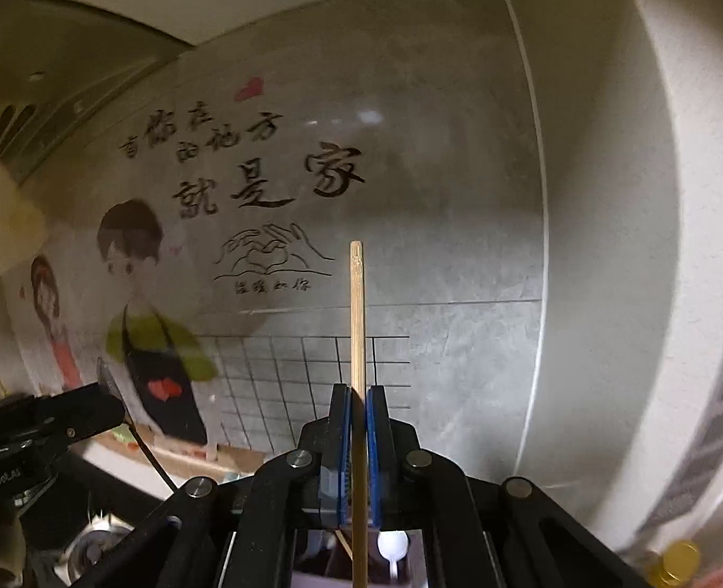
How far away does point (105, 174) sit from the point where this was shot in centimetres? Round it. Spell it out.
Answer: Thirty-five centimetres
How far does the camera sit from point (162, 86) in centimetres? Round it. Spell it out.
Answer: Thirty centimetres
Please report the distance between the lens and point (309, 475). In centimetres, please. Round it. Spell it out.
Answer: Seven centimetres
